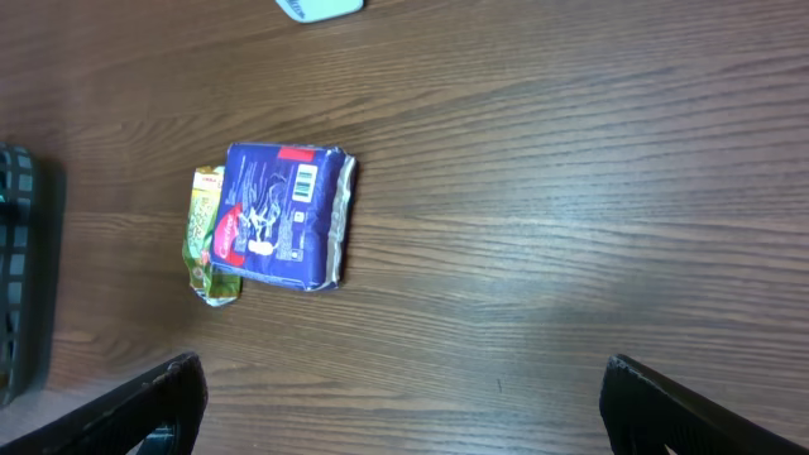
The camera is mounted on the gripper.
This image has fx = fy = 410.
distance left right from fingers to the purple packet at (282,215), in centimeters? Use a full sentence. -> The left-right offset of the purple packet at (282,215) with respect to the end effector is 10.8 cm to the left.
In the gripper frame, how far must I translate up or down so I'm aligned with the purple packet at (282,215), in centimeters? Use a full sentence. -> The up/down move of the end effector in its own frame that lines it up with the purple packet at (282,215) is 7.4 cm down.
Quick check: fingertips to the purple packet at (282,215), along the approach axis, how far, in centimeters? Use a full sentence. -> The along-axis distance from the fingertips to the purple packet at (282,215) works out to 26.7 cm.
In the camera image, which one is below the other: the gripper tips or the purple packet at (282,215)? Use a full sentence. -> In the camera image, the gripper tips are below the purple packet at (282,215).
